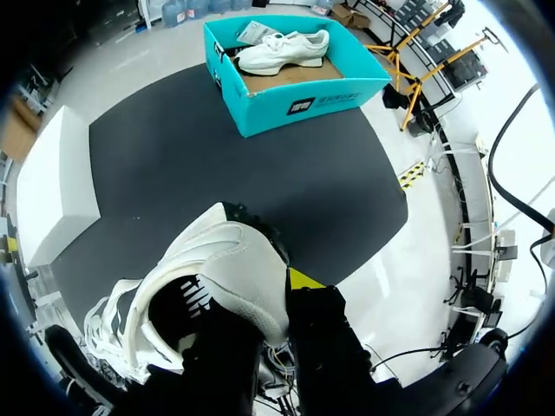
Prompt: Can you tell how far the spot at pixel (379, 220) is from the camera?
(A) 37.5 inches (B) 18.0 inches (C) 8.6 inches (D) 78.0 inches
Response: (B) 18.0 inches

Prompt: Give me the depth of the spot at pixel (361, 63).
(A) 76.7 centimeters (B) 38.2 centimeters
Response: (B) 38.2 centimeters

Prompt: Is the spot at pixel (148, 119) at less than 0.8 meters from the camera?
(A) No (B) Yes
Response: (B) Yes

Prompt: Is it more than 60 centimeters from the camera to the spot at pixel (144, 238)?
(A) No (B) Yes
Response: (A) No

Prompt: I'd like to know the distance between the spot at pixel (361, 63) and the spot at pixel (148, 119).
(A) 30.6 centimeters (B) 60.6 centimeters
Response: (B) 60.6 centimeters

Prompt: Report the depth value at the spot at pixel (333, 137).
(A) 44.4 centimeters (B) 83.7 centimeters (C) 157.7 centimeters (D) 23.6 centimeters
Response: (A) 44.4 centimeters

